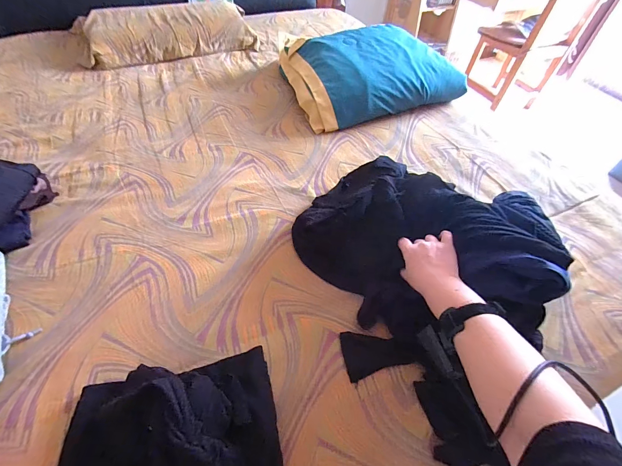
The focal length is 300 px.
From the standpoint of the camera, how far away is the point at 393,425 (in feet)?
1.555

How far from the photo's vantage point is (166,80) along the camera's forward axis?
45.04 inches

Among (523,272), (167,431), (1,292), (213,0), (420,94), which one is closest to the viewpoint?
(167,431)

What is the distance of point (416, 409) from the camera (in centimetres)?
48.9

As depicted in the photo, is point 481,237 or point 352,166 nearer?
point 481,237

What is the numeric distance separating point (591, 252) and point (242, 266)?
0.780m

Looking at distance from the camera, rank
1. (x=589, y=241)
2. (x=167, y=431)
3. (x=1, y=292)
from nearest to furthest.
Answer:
(x=167, y=431) < (x=1, y=292) < (x=589, y=241)

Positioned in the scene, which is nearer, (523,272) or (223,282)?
(523,272)

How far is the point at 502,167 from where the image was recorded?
0.879m

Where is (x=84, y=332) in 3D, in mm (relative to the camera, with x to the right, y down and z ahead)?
(-402, 177, 537)

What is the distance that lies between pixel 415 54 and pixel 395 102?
0.219 meters

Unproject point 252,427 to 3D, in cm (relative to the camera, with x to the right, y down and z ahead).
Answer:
(-8.3, 27.9, 43.2)

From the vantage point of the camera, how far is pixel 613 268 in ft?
2.203

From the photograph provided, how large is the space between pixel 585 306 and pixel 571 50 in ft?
6.772

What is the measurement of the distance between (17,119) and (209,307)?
934mm

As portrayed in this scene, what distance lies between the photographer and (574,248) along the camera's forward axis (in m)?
0.692

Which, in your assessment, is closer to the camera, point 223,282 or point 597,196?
point 223,282

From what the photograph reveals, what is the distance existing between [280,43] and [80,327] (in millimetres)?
1095

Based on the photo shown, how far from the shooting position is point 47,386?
481mm

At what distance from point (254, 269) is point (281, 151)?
1.376ft

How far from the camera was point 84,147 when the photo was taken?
34.06 inches

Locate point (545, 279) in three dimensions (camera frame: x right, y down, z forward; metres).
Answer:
(0.325, 0.064, 0.419)

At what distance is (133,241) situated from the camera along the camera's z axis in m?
0.667
